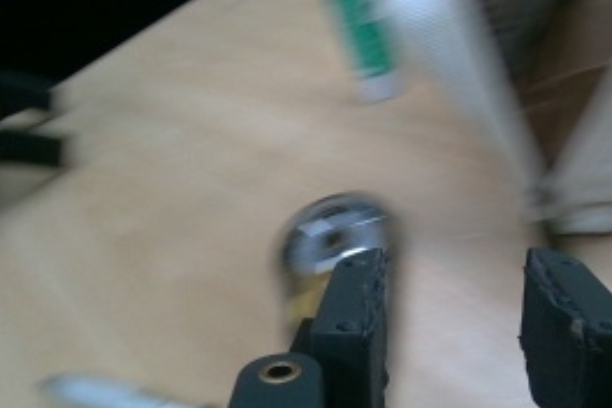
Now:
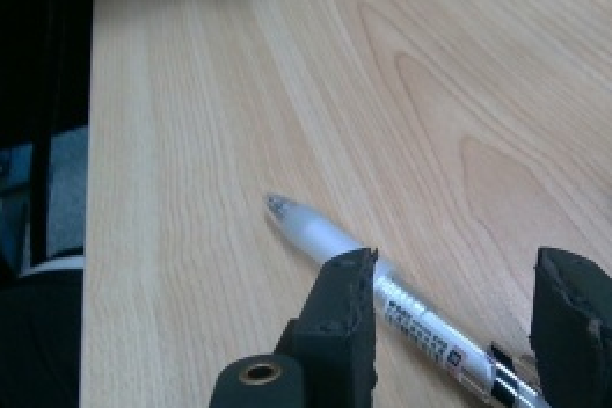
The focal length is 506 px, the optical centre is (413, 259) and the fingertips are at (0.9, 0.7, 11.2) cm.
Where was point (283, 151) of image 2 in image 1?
[55, 341]
